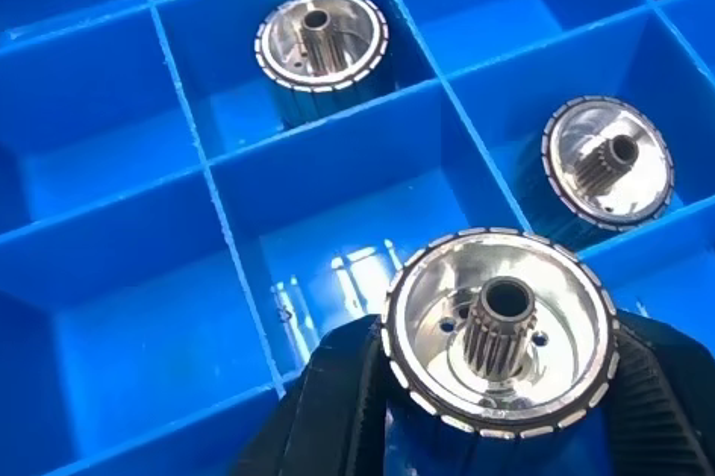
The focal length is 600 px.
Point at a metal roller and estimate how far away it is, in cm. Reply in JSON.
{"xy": [500, 326], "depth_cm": 8.1}
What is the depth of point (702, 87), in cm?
14.1
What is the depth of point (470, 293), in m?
0.095
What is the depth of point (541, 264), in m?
0.094
